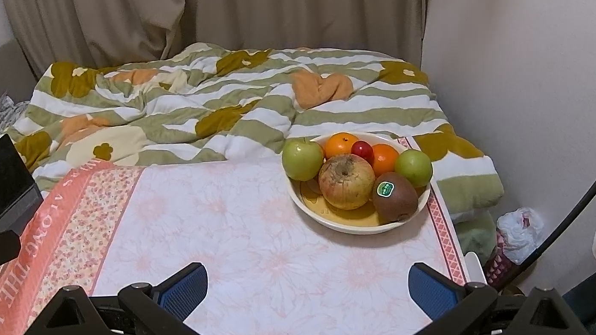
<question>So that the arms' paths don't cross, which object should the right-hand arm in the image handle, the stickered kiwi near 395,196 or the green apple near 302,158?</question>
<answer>the stickered kiwi</answer>
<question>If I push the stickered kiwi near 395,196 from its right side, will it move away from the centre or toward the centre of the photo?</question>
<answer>toward the centre</answer>
